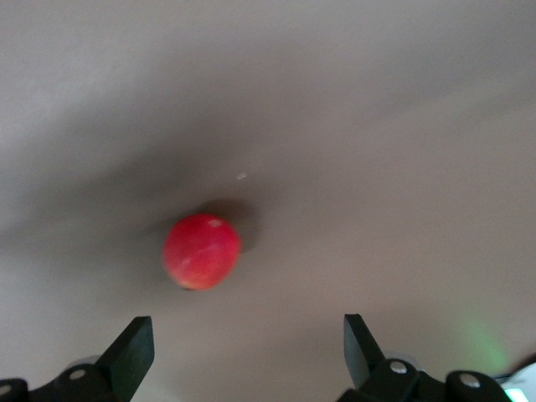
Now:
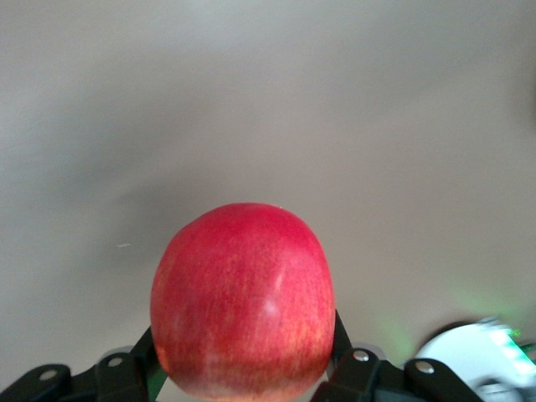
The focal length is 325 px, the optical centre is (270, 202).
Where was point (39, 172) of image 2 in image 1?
[186, 78]
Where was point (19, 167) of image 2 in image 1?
[168, 69]
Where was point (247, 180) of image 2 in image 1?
[400, 123]
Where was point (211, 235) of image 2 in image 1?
moved
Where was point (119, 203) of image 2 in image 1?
[256, 128]
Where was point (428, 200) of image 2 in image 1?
out of view
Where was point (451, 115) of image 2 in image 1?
out of view
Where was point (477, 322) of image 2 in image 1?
out of view
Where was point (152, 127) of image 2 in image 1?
[316, 42]
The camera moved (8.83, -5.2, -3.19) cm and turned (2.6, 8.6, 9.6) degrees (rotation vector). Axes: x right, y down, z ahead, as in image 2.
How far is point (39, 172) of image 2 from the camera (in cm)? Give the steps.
Match in image 1: (186, 78)
Lens distortion: small
Without the rotation = (186, 78) rotated by (-2.6, -8.6, -9.6) degrees = (114, 109)
Shift in x = 114 - 39 = 75 px
Pixels from centre = 114 - 270 = -156 px
Depth = (focal length × move right - pixels from centre × move ahead) / shift = (325 × 8.83 - (-156) × (-3.19)) / 75 = (2869.75 - 497.64) / 75 = 2372.11 / 75 = 31.6 cm
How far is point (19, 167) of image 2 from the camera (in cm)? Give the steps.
Match in image 1: (168, 69)
Lens distortion: small
Without the rotation = (168, 69) rotated by (-2.6, -8.6, -9.6) degrees = (93, 102)
Shift in x = 93 - 19 = 74 px
Pixels from centre = 93 - 270 = -177 px
Depth = (focal length × move right - pixels from centre × move ahead) / shift = (325 × 8.83 - (-177) × (-3.19)) / 74 = (2869.75 - 564.63) / 74 = 2305.12 / 74 = 31.2 cm
